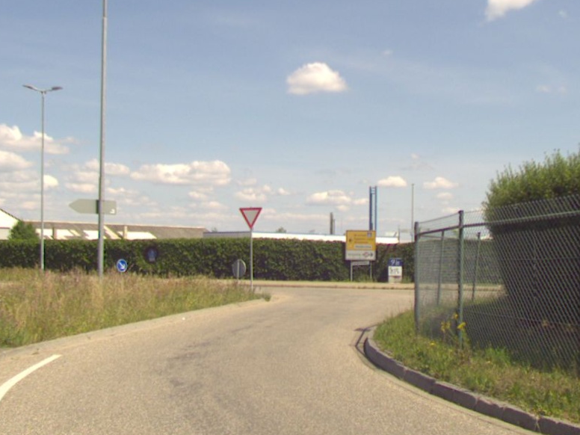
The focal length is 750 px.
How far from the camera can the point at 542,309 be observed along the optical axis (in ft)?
38.9

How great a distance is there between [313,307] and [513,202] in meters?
11.3

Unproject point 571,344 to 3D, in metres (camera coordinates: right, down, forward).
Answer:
(3.84, 1.70, 10.26)

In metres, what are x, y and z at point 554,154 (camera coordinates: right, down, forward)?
(3.81, -0.88, 10.83)

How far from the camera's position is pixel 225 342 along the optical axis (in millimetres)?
13384

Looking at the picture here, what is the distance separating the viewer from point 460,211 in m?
10.1

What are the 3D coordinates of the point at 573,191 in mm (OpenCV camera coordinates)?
(3766, -335, 9984)

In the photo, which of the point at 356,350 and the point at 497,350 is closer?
the point at 497,350

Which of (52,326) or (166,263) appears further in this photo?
(166,263)

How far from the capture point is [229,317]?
1803 cm

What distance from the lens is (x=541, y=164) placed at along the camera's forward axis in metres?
11.2

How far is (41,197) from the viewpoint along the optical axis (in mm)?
39704

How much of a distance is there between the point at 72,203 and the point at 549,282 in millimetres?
11417

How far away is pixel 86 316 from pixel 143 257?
34.3m

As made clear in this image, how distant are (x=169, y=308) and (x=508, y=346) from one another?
8.70 m

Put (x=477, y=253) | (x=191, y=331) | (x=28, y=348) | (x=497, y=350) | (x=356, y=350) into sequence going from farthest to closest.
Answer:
1. (x=477, y=253)
2. (x=191, y=331)
3. (x=356, y=350)
4. (x=28, y=348)
5. (x=497, y=350)

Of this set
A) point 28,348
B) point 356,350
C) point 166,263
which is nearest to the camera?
point 28,348

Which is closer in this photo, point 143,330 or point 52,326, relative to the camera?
point 52,326

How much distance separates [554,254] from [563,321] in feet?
3.41

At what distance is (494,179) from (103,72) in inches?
390

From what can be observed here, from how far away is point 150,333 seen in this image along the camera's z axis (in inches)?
556

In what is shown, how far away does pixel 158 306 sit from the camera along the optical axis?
16.7 meters

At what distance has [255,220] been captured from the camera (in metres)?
25.7
